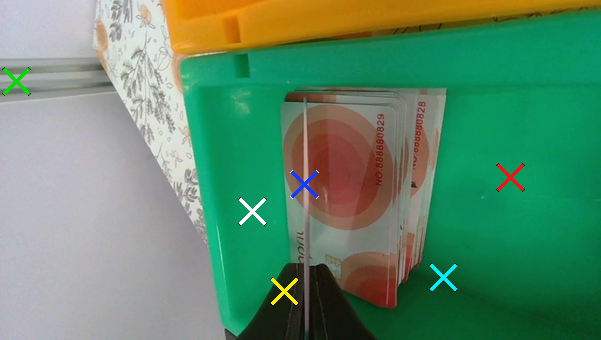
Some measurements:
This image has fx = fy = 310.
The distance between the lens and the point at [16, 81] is 31.5 cm.
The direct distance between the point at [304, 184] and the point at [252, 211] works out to 2.6 cm.
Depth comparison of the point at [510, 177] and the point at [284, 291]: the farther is the point at [510, 177].
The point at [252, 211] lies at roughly 13.5 cm from the camera.
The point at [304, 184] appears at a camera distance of 13.7 cm.
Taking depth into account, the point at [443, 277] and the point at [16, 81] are 42.7 cm apart.
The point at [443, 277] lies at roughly 14.8 cm from the camera.
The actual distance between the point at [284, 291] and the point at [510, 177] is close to 10.2 cm.
